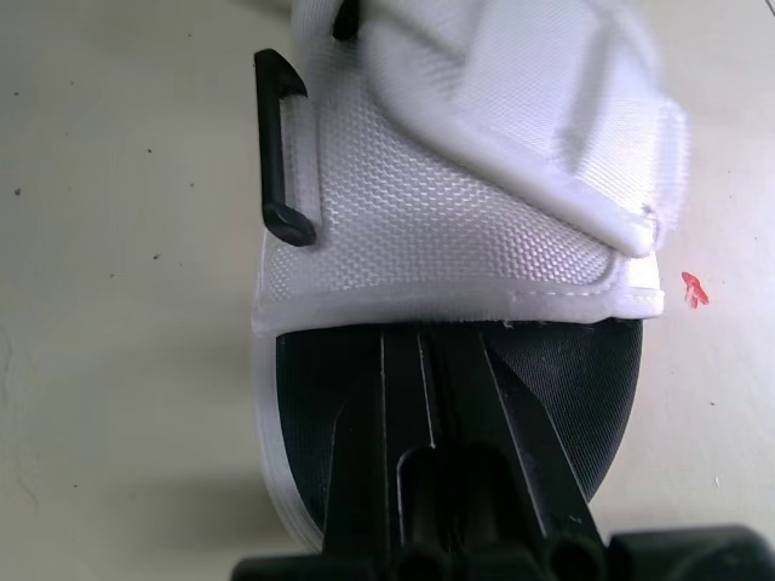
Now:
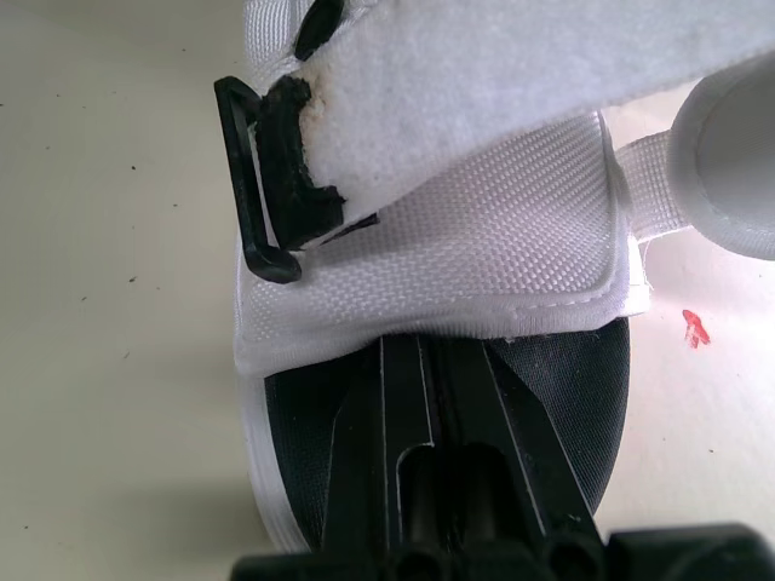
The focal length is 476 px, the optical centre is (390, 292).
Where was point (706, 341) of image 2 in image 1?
[705, 302]
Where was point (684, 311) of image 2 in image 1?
[683, 273]
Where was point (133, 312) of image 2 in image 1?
[157, 289]
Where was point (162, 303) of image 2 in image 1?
[184, 279]
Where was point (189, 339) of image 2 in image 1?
[211, 313]
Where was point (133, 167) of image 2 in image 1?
[147, 152]
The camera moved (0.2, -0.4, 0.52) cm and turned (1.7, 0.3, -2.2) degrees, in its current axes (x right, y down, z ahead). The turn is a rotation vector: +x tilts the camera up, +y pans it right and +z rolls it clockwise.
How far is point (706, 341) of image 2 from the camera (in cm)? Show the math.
Same point in image 1: (705, 302)
Lens distortion: small
With the camera's turn undone = (705, 302) rotated by (-1.7, -0.3, 2.2) degrees = (701, 328)
Shift in y = 328 - 341 = -13 px
Pixels from centre = 328 - 292 = 36 px
Depth = (focal length * move down - pixels from centre * move ahead) / shift = (476 * (-0.4) - 36 * 0.52) / (-13) = (-190.4 - 18.72) / (-13) = -209.12 / (-13) = 16.1 cm
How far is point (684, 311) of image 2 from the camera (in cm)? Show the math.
Same point in image 1: (683, 273)
Lens distortion: small
With the camera's turn undone = (683, 273) rotated by (-1.7, -0.3, 2.2) degrees = (680, 298)
Shift in y = 298 - 311 = -13 px
Pixels from centre = 298 - 292 = 6 px
Depth = (focal length * move down - pixels from centre * move ahead) / shift = (476 * (-0.4) - 6 * 0.52) / (-13) = (-190.4 - 3.12) / (-13) = -193.52 / (-13) = 14.9 cm
